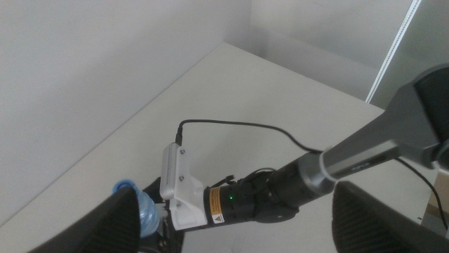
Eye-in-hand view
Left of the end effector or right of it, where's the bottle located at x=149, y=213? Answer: Left, no doubt.
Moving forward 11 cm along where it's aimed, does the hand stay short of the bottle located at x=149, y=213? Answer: yes
